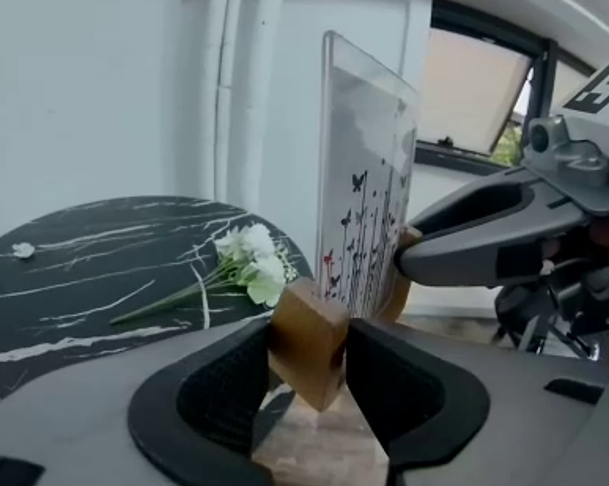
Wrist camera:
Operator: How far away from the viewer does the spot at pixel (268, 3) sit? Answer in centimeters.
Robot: 53.3
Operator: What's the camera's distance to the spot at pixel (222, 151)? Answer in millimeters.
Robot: 823
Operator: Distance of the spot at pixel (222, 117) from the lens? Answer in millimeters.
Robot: 751
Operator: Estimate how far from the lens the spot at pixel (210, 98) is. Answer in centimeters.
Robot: 70.8
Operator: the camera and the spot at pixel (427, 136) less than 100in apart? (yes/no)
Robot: Yes.
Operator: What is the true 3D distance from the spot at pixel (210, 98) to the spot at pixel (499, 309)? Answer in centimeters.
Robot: 146.4
